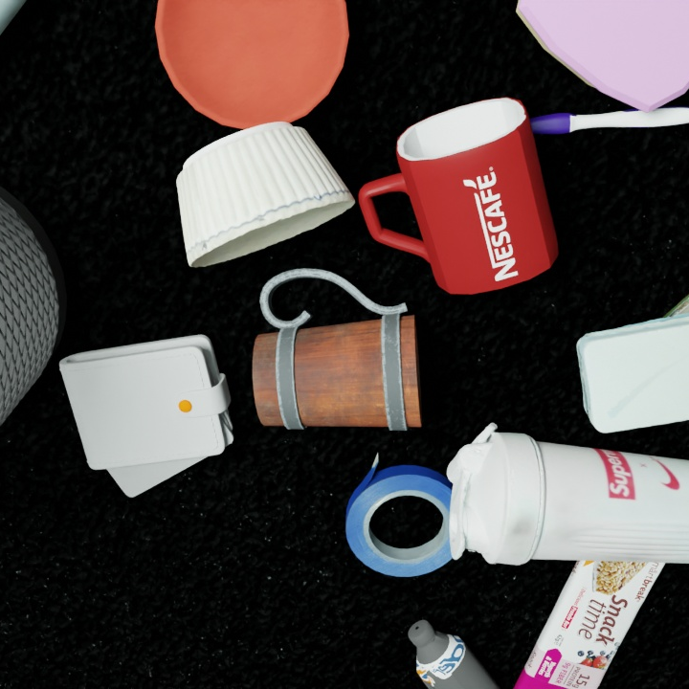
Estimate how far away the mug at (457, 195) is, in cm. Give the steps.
Endpoints: (434, 115), (478, 293)
Physical size ≈ 12.0 cm
Size in the image = √((478 − 434)² + (293 − 115)²) = 183 px
Focal length ≈ 880 px
Depth = focal length × physical size ÷ size in the image = 880 × 12.0 ÷ 183 = 57.7 cm
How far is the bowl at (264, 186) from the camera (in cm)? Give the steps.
Endpoints: (185, 257), (351, 193)
Physical size ≈ 11.5 cm
Size in the image = √((351 − 185)² + (257 − 193)²) = 178 px
Depth = focal length × physical size ÷ size in the image = 880 × 11.5 ÷ 178 = 56.9 cm
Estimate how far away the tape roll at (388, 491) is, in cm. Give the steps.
Endpoints: (378, 453), (378, 572)
Physical size ≈ 9.4 cm
Size in the image = 572 − 453 = 119 px
Depth = focal length × physical size ÷ size in the image = 880 × 9.4 ÷ 119 = 69.5 cm
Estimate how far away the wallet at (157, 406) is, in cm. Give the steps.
Endpoints: (77, 431), (227, 387)
Physical size ≈ 11.7 cm
Size in the image = √((227 − 77)² + (431 − 387)²) = 156 px
Depth = focal length × physical size ÷ size in the image = 880 × 11.7 ÷ 156 = 66.0 cm
